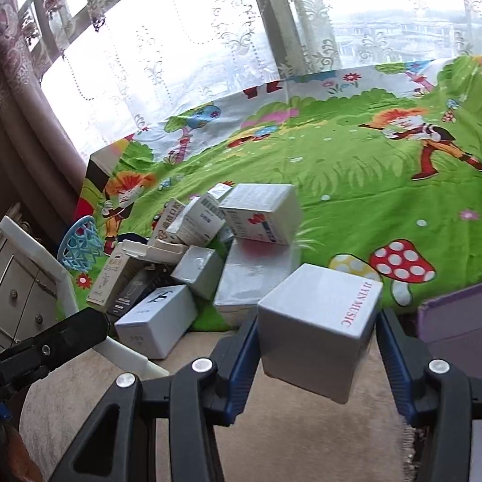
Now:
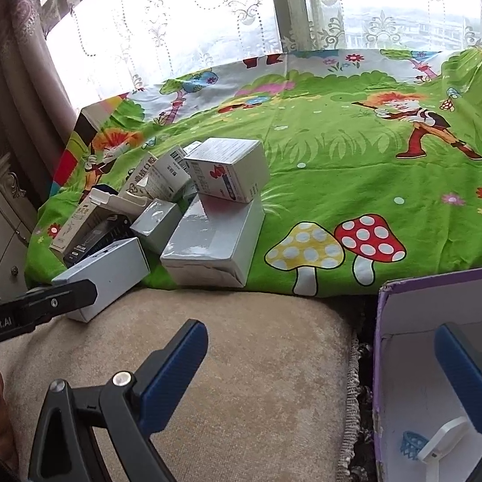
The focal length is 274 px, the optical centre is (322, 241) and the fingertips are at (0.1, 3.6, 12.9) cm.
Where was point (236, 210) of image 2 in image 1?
[278, 253]
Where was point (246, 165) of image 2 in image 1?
[285, 211]
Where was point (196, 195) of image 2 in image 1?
[233, 239]
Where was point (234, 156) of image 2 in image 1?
[272, 203]
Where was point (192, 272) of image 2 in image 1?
[244, 314]
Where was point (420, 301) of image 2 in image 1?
[453, 312]
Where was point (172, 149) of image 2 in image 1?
[192, 191]
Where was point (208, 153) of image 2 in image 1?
[244, 201]
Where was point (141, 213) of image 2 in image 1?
[179, 260]
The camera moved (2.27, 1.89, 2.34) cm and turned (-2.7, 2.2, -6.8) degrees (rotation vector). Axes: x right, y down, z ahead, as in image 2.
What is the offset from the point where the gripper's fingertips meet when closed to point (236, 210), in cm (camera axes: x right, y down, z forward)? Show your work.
Same point in image 1: (278, 253)
Lens distortion: too large to triangulate
Estimated depth ≈ 21.7 cm
Right of the camera ≈ -7.1 cm
Down from the camera ≈ -2.5 cm
From the fingertips = (right, down, depth) - fingertips = (-7.1, -2.5, 21.7) - (0.1, 3.6, 12.9) = (-7.2, -6.1, 8.8) cm
Is that point where the fingertips would close? no
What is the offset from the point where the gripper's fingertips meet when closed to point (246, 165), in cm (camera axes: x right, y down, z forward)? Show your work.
Same point in image 1: (285, 211)
Lens distortion: too large to triangulate
Estimated depth ≈ 20.5 cm
Right of the camera ≈ -6.0 cm
Down from the camera ≈ -5.9 cm
From the fingertips = (right, down, depth) - fingertips = (-6.0, -5.9, 20.5) - (0.1, 3.6, 12.9) = (-6.1, -9.5, 7.6) cm
Is that point where the fingertips would close? no
